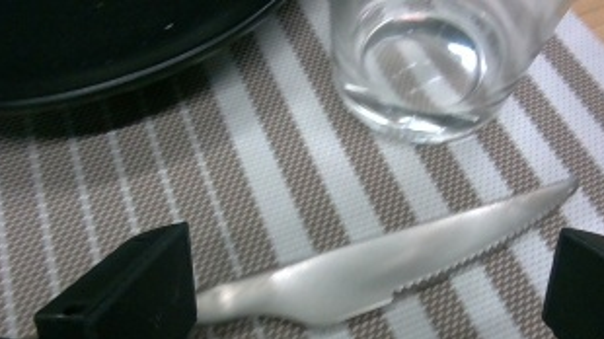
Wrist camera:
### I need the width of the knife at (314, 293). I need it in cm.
roughly 1.7 centimeters

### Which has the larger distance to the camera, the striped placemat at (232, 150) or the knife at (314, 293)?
the striped placemat

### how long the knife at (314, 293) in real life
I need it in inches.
roughly 4.0 inches

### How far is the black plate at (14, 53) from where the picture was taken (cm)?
roughly 14.6 centimeters

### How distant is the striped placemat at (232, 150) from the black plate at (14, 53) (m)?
roughly 0.084 meters

